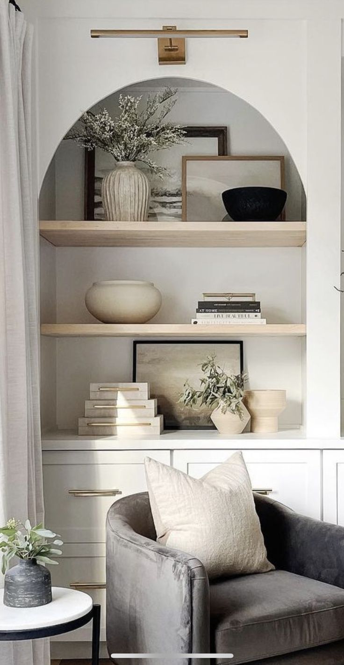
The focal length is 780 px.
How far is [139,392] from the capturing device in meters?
3.32

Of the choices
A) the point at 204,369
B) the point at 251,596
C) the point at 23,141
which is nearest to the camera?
the point at 251,596

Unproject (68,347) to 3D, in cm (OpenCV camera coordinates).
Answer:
(-49, 7, 368)

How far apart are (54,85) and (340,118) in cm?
120

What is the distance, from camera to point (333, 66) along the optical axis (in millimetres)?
3199

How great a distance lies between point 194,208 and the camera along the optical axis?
361cm

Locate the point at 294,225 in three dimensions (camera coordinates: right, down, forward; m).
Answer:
(0.51, -0.44, 3.23)

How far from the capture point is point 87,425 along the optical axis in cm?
328

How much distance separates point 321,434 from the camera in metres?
3.19

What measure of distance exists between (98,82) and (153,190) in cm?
61

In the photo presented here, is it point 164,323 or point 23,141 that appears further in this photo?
point 164,323

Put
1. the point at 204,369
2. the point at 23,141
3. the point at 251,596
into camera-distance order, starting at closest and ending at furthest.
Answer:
the point at 251,596 < the point at 23,141 < the point at 204,369

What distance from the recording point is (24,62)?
2.97m

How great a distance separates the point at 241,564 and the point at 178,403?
3.80 feet

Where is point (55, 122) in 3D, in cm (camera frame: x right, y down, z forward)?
(-48, -86, 321)

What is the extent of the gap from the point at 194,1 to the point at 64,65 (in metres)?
0.60

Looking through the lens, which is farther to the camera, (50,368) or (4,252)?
(50,368)

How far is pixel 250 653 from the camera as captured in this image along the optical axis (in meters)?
2.22

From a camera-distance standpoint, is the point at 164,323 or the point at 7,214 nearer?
the point at 7,214

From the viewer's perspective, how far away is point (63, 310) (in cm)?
369

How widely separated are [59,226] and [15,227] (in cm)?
53

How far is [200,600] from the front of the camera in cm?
213

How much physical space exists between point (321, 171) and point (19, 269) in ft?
4.38
